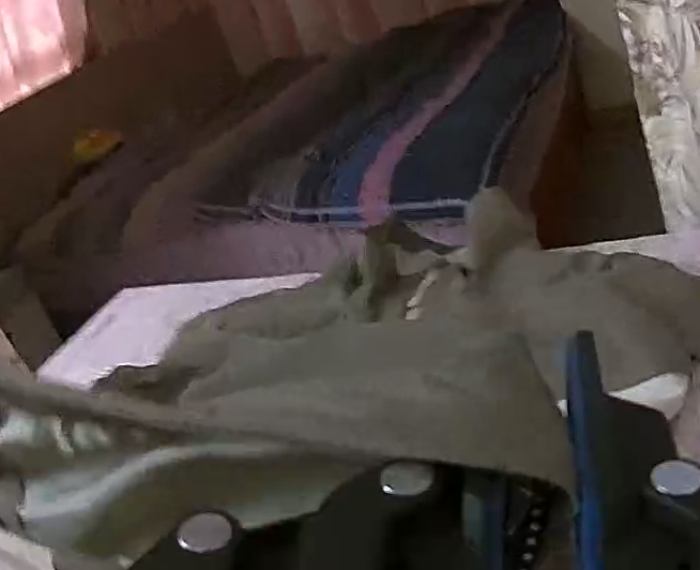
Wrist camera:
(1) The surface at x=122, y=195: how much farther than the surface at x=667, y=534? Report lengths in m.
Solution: The surface at x=122, y=195 is 2.27 metres farther back.
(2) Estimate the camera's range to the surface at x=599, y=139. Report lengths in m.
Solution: The camera is 2.45 metres from the surface at x=599, y=139.
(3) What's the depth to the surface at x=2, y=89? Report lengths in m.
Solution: 2.73 metres from the camera.
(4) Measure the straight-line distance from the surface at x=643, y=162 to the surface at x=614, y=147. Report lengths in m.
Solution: They're about 0.21 metres apart.
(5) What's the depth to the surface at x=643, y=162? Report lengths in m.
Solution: The surface at x=643, y=162 sits about 2.16 metres away.
